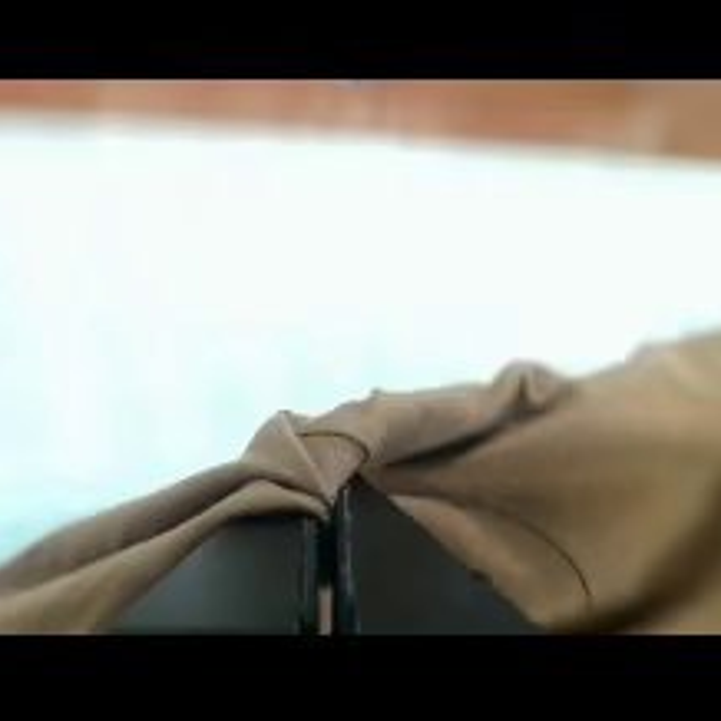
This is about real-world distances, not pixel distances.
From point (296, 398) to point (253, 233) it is 18.7 cm.
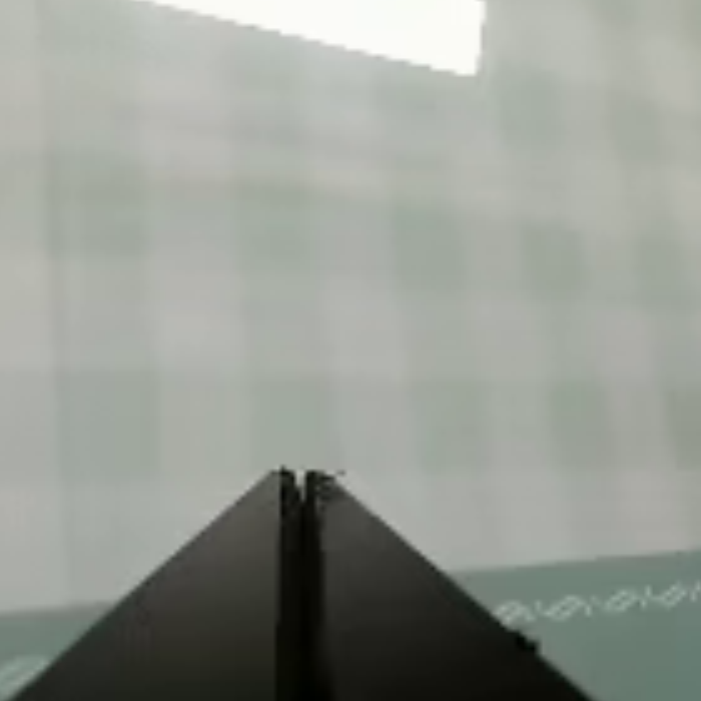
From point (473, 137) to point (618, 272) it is 10.5 cm.
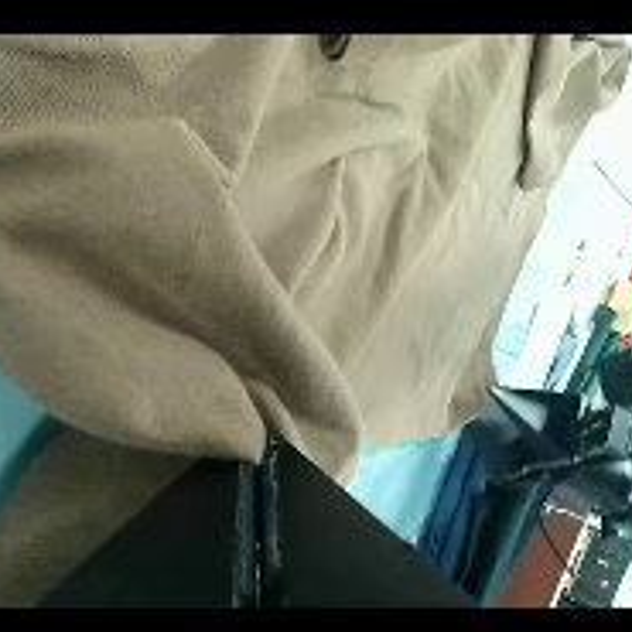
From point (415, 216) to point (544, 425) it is 38.7 cm.
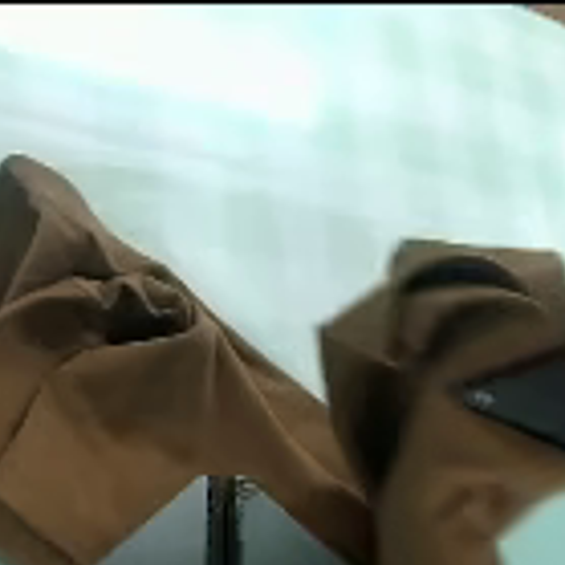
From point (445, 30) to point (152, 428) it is 42.5 cm.
